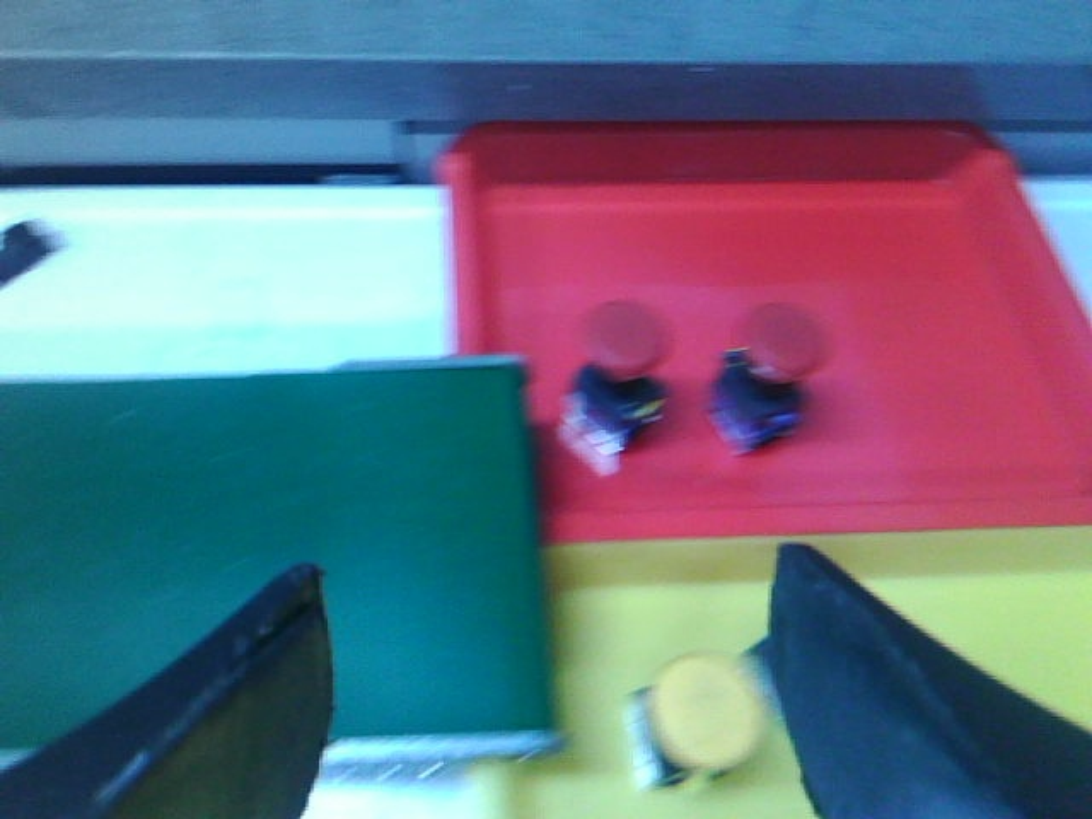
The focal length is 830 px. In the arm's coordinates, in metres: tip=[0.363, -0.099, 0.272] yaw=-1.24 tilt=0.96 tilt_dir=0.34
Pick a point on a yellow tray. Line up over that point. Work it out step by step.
Yellow tray: pixel (1002, 592)
Spot straight below the gripper: below the image
Gap right in the image ~ 0.199 m
Gap up in the image ~ 0.097 m
Image right, in the arm's axes = (cos(yaw), sin(yaw)) = (cos(-1.24), sin(-1.24)) = (0.325, -0.946)
Image up, in the arm's axes = (-sin(yaw), cos(yaw)) = (0.946, 0.325)
Move = gap right * image right + gap up * image up = 0.199 * (0.325, -0.946) + 0.097 * (0.946, 0.325) = (0.156, -0.157) m
Target = tip + move = (0.363, -0.099) + (0.156, -0.157) = (0.519, -0.256) m
Distance to move = sqrt(0.156**2 + (-0.157)**2) = 0.221 m
Lined up before the move (within 0.02 m)? 0.221 >= 0.02, so no
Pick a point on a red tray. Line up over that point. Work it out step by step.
Red tray: pixel (949, 422)
Spot straight below the gripper: below the image
Gap right in the image ~ 0.200 m
Gap up in the image ~ 0.186 m
Image right, in the arm's axes = (cos(yaw), sin(yaw)) = (cos(-1.24), sin(-1.24)) = (0.325, -0.946)
Image up, in the arm's axes = (-sin(yaw), cos(yaw)) = (0.946, 0.325)
Move = gap right * image right + gap up * image up = 0.200 * (0.325, -0.946) + 0.186 * (0.946, 0.325) = (0.241, -0.129) m
Target = tip + move = (0.363, -0.099) + (0.241, -0.129) = (0.604, -0.228) m
Distance to move = sqrt(0.241**2 + (-0.129)**2) = 0.273 m
Lined up before the move (within 0.02 m)? 0.273 >= 0.02, so no
